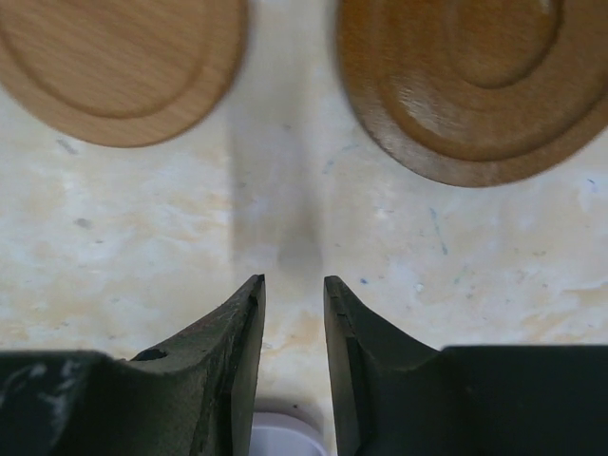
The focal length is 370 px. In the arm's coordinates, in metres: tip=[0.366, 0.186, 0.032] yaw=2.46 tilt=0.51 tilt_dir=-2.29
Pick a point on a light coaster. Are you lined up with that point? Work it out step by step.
Light coaster: pixel (119, 61)
Going straight down, the gripper lands at: (294, 264)
Error right in the picture: about -0.059 m
Error up in the picture: about 0.081 m
Picture right, in the arm's axes = (cos(yaw), sin(yaw)) = (cos(2.46), sin(2.46)) = (-0.777, 0.630)
Picture up, in the arm's axes = (-sin(yaw), cos(yaw)) = (-0.630, -0.777)
Move = error right * picture right + error up * picture up = -0.059 * (-0.777, 0.630) + 0.081 * (-0.630, -0.777) = (-0.005, -0.100) m
Goal = tip + move = (0.366, 0.186) + (-0.005, -0.100) = (0.361, 0.086) m
Distance to move = sqrt((-0.005)^2 + (-0.100)^2) = 0.100 m
Lined up (within 0.02 m)? 0.100 >= 0.02, so no
